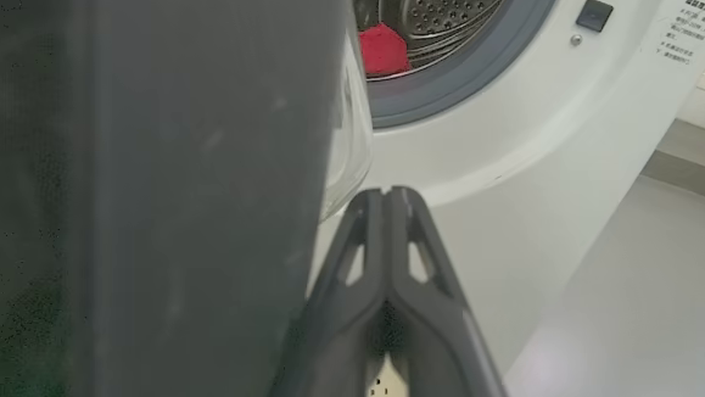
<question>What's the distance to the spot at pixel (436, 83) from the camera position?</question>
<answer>It's about 18.3 inches away.</answer>
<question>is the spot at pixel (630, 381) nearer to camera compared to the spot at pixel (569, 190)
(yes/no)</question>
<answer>no</answer>
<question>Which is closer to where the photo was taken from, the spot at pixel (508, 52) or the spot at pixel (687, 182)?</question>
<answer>The spot at pixel (508, 52), it seems.</answer>
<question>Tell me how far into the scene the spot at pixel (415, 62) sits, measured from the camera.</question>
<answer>I'd estimate 20.5 inches.</answer>
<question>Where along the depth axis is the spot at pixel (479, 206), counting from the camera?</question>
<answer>It's about 20.1 inches away.</answer>
